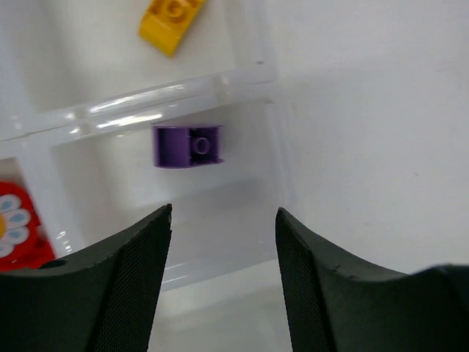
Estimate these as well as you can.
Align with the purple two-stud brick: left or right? Left, I think.
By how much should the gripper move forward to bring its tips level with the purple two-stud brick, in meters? I'd say 0.080 meters.
